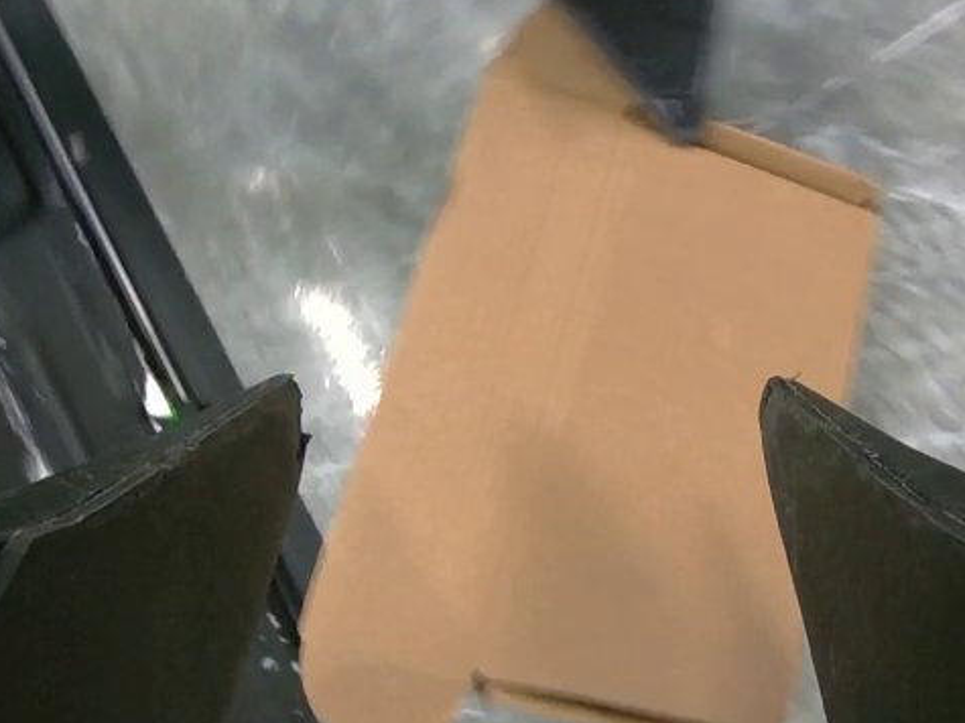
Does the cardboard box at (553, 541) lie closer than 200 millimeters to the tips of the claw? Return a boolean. True
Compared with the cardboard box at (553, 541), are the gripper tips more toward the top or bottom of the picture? Top
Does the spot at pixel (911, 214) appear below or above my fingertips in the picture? Above
